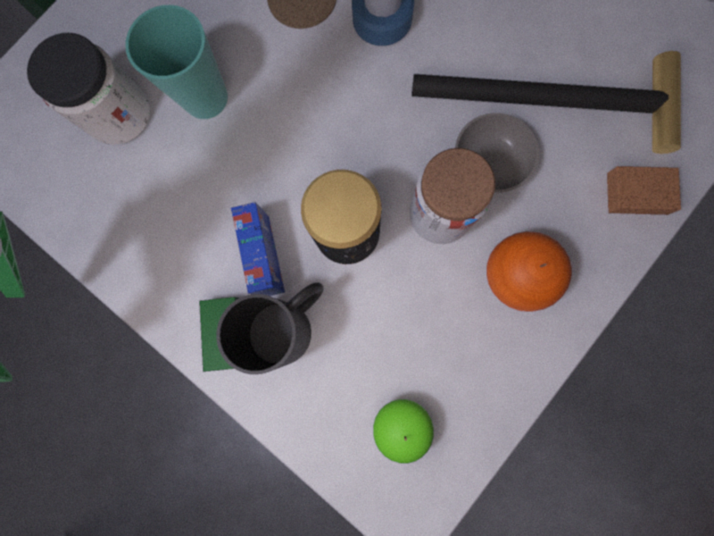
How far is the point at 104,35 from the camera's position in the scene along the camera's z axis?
56.8cm

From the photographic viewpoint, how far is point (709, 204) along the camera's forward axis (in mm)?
1439

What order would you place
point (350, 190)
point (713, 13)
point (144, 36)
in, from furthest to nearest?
point (713, 13) > point (144, 36) > point (350, 190)

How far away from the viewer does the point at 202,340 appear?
48.4 cm

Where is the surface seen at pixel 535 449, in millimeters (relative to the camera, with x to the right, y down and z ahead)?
(530, 538, 1355)

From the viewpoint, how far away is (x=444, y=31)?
1.812 ft

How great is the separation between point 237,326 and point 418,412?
0.197 metres

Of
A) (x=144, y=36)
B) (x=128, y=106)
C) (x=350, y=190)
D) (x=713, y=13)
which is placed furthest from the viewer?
(x=713, y=13)

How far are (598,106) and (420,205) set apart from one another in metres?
0.261

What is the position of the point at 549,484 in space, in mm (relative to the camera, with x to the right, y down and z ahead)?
(564, 634, 1340)

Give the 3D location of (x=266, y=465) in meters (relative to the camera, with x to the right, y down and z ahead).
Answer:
(-0.273, 0.595, 1.376)

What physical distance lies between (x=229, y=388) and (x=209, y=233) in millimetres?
176

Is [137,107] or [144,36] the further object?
[137,107]

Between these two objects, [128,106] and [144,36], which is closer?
[144,36]

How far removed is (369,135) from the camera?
537 mm

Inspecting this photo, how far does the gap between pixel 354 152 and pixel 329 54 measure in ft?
0.418

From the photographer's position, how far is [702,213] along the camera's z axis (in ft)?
4.708

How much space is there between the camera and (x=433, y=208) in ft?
1.342

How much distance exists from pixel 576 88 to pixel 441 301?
280mm

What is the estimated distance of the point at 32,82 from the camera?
44.9 centimetres

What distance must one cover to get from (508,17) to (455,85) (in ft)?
0.411

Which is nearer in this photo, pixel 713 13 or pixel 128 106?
pixel 128 106

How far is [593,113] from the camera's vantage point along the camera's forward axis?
53.1 cm
